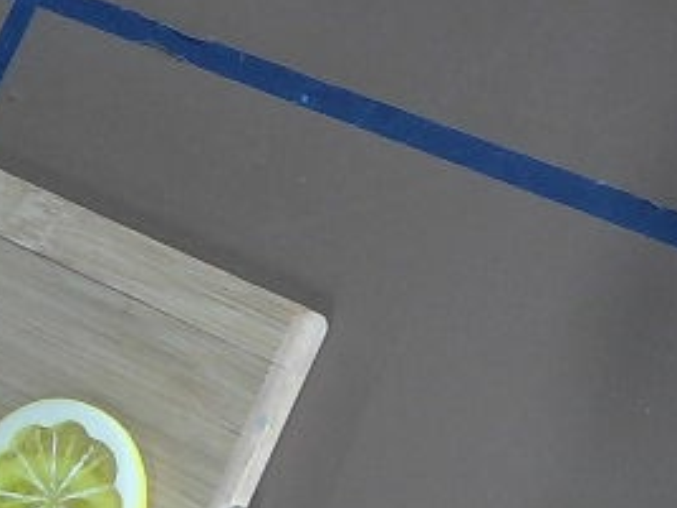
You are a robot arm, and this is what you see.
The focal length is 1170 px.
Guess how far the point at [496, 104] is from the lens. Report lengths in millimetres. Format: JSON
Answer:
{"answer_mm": 354}
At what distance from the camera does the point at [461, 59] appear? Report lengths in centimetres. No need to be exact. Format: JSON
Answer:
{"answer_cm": 36}
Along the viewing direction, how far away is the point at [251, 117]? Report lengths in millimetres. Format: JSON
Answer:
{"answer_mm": 383}
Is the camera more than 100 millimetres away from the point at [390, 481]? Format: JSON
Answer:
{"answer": true}
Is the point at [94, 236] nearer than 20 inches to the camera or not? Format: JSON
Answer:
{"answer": true}
